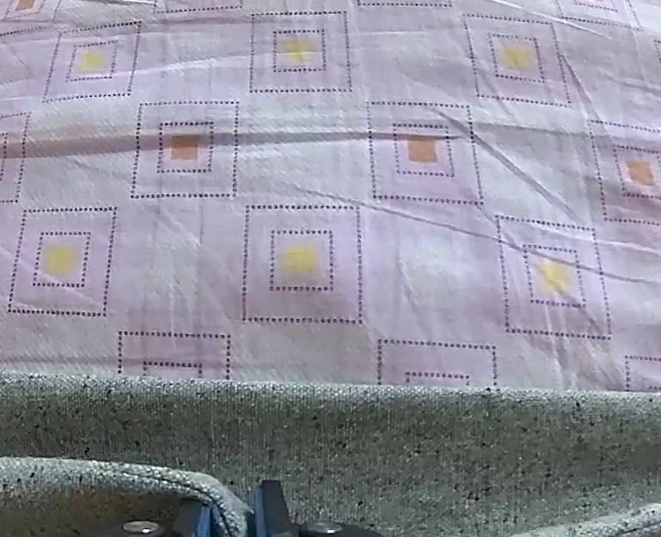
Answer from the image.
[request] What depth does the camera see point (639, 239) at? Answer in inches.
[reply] 8.0
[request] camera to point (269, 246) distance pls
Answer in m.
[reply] 0.205
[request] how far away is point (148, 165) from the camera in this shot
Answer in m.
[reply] 0.218
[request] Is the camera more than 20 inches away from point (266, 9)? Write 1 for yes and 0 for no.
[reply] 0
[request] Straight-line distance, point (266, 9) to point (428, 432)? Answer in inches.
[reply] 6.7
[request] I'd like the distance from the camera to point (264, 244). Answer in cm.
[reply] 20.5
